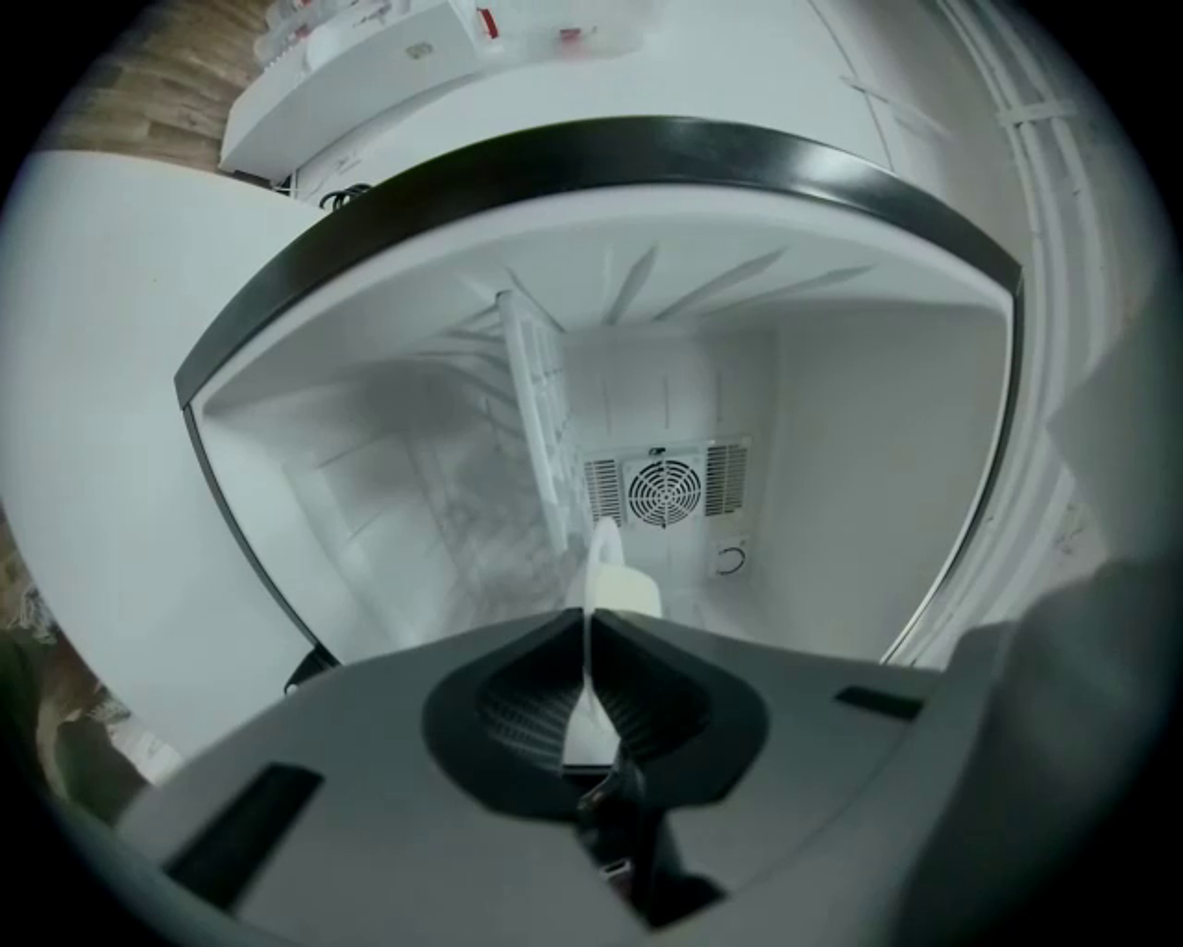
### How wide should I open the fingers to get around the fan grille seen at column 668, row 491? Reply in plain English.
Close to 8.1 cm.

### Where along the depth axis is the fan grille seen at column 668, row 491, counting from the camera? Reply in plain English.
Maybe 29.1 cm.

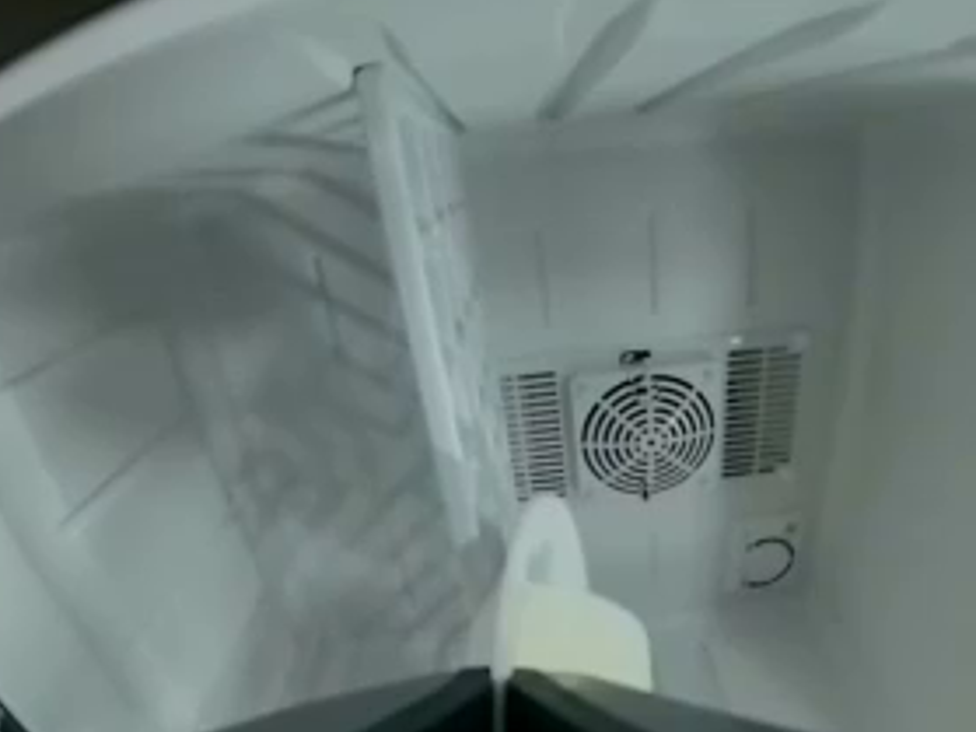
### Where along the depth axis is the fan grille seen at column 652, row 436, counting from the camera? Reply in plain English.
Maybe 29.9 cm.

